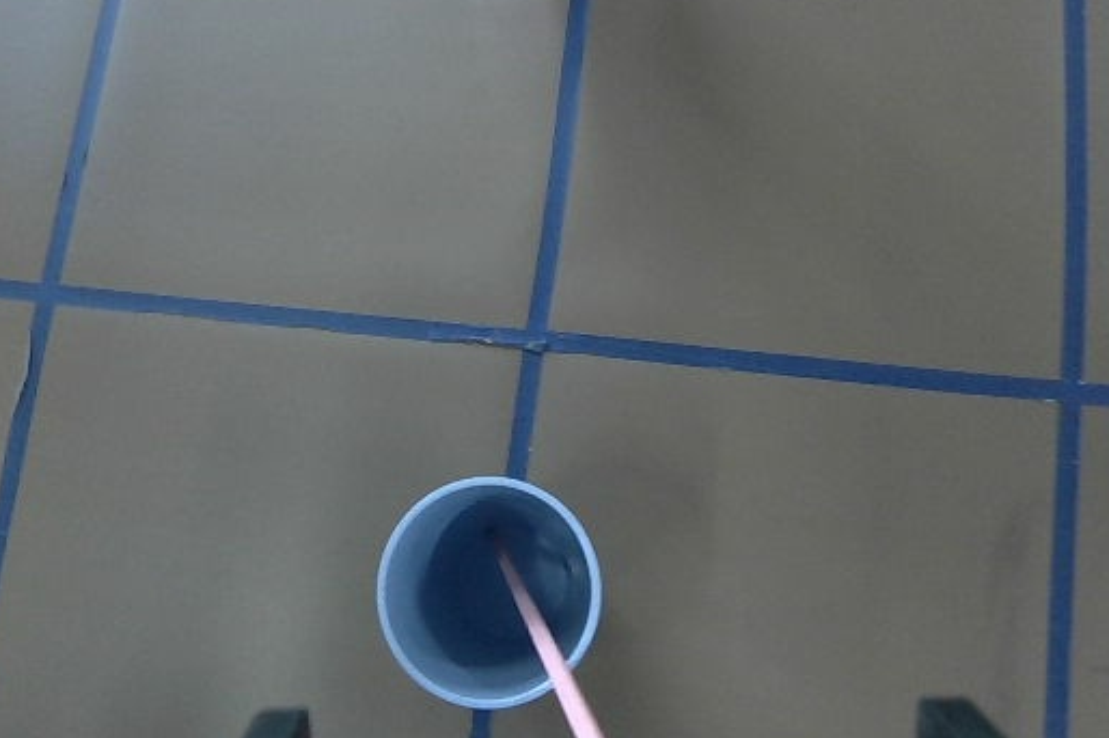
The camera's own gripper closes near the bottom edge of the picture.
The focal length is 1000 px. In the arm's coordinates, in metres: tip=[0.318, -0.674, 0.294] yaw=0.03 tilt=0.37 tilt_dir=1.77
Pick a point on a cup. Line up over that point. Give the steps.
Cup: pixel (454, 629)
Spot straight below the gripper: (611, 661)
Error right in the image ≈ -0.067 m
Error up in the image ≈ 0.015 m
Image right, in the arm's axes = (cos(yaw), sin(yaw)) = (cos(0.03), sin(0.03)) = (1.000, 0.030)
Image up, in the arm's axes = (-sin(yaw), cos(yaw)) = (-0.030, 1.000)
Move = error right × image right + error up × image up = -0.067 × (1.000, 0.030) + 0.015 × (-0.030, 1.000) = (-0.067, 0.013) m
New position = tip + move = (0.318, -0.674) + (-0.067, 0.013) = (0.251, -0.661) m
Distance to move = √((-0.067)² + 0.013²) = 0.068 m
Lined up before the move (within 0.02 m)? 0.068 ≥ 0.02, so no
